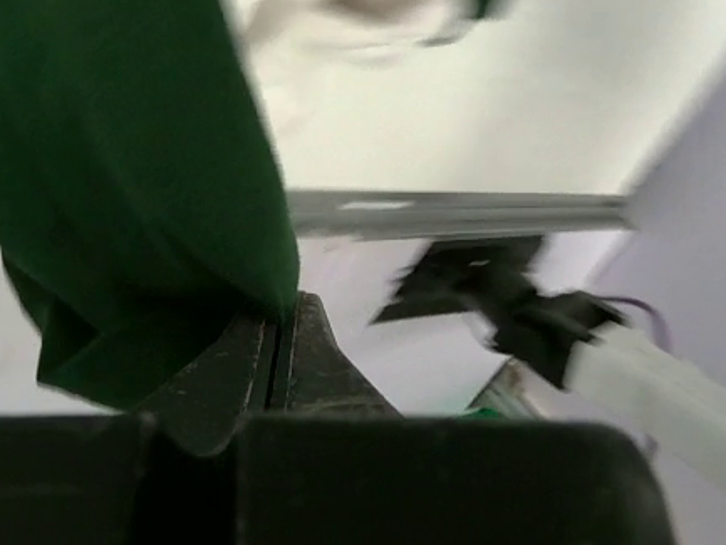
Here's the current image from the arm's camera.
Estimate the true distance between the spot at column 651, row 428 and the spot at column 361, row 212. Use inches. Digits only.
11.0
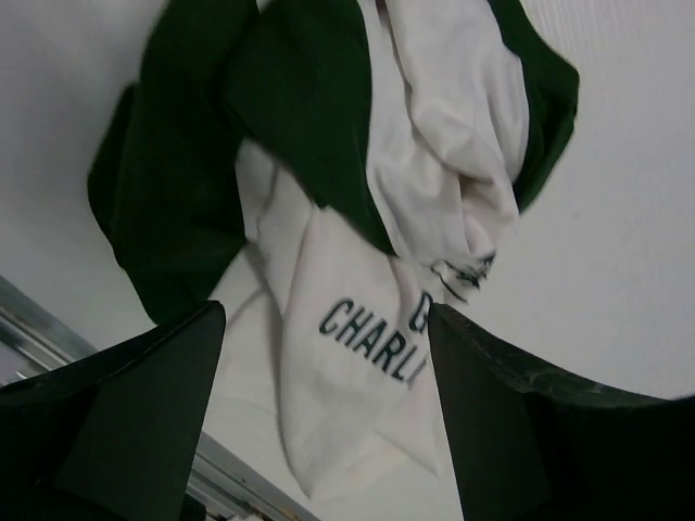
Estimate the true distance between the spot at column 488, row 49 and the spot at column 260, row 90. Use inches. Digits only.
5.6
